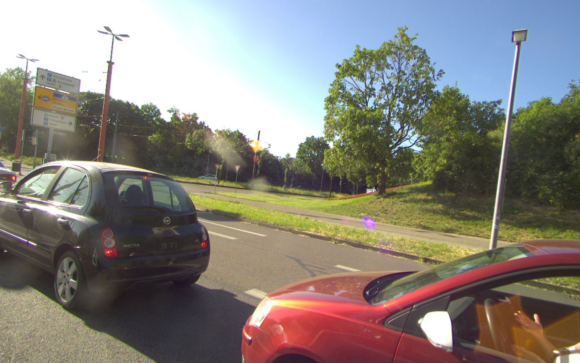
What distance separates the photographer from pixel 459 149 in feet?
73.0

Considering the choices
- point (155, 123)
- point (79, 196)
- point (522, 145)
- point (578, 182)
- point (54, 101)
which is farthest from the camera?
point (155, 123)

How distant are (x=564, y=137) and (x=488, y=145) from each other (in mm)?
4118

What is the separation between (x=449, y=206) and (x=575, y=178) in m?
6.01

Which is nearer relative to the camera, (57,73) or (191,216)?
(191,216)

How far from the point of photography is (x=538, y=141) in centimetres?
1978

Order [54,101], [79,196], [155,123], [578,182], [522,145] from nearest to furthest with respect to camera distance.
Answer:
1. [79,196]
2. [578,182]
3. [522,145]
4. [54,101]
5. [155,123]

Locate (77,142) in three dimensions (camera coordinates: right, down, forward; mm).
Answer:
(-40384, -7181, 64391)

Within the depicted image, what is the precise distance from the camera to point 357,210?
22112 millimetres

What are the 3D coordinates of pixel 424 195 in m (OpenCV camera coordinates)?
(9.05, 0.89, 21.97)

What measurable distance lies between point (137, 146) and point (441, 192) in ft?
196

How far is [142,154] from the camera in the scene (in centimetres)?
7099

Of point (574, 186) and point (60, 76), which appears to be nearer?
point (574, 186)

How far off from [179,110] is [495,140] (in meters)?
68.1

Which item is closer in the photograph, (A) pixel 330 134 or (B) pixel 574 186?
(B) pixel 574 186

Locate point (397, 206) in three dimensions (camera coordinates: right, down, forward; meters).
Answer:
(6.92, 1.52, 21.07)

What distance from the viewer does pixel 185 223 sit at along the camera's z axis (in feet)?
13.6

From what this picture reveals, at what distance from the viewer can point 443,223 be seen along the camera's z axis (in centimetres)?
1687

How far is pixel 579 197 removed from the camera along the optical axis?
52.4 ft

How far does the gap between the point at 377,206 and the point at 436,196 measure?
12.2ft

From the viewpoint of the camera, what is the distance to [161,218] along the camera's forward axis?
3865mm

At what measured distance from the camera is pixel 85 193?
13.9 feet

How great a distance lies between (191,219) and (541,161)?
2039 centimetres
